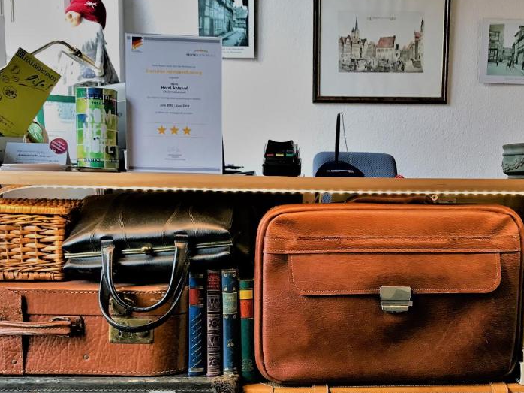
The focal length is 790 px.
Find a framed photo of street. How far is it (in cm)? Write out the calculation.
Position in the image: (380, 43)
Endpoints: (313, 44), (448, 40)
Apparent size = sqrt((448 - 313)^2 + (44 - 40)^2) = 135 px
True size: about 51.7 cm
Distance from the camera = focal length * true size / apparent size = 790 * 51.7 / 135 = 302.5 cm
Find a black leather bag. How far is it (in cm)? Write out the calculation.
Position in the image: (155, 243)
Endpoints: (64, 266), (253, 220)
Apparent size = sqrt((253 - 64)^2 + (266 - 220)^2) = 195 px
True size: about 35.7 cm
Distance from the camera = focal length * true size / apparent size = 790 * 35.7 / 195 = 144.6 cm
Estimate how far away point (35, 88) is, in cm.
154.1
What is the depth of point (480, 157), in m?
3.10
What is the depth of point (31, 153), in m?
1.52
